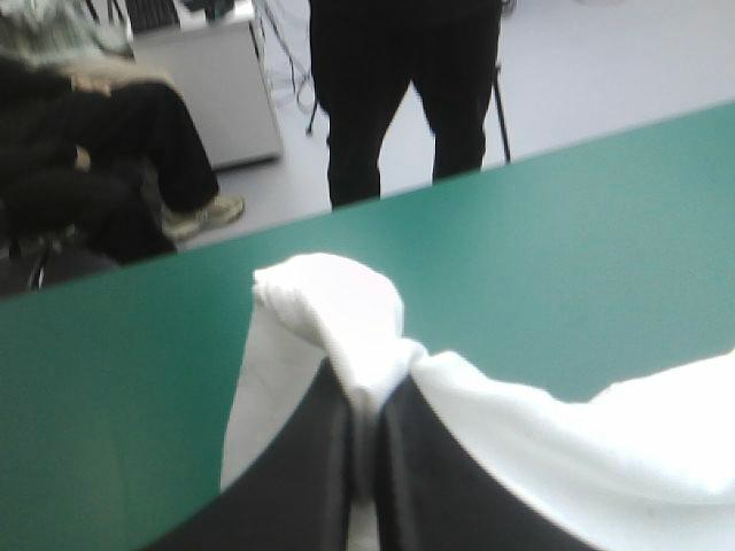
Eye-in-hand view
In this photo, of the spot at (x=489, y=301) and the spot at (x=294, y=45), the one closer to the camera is the spot at (x=489, y=301).
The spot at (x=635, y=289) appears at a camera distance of 0.620 m.
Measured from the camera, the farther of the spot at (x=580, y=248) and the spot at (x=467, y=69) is the spot at (x=467, y=69).
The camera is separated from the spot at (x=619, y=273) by 0.638 m.
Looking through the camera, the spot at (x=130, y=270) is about 0.744 m away.
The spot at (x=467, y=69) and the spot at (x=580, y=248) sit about 0.733 m from each other.
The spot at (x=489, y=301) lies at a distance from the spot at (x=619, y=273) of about 0.148 m.
